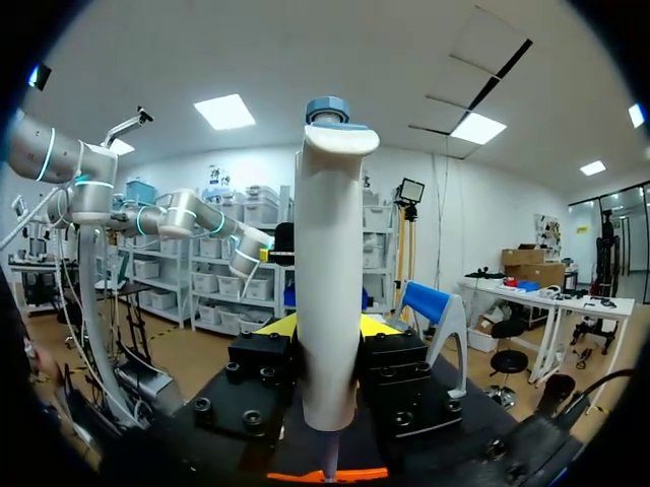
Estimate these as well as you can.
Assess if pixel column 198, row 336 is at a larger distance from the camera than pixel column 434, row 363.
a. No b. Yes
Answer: b.
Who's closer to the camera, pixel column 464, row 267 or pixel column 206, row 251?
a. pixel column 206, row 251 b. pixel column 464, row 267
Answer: a.
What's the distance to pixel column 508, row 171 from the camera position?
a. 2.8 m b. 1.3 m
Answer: a.
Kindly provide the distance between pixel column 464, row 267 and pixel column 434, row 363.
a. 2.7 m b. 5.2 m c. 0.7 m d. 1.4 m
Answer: a.
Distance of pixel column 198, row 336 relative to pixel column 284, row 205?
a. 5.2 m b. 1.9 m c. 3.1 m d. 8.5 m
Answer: b.
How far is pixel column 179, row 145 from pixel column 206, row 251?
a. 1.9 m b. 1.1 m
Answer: a.
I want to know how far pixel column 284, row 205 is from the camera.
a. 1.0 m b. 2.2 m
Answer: b.
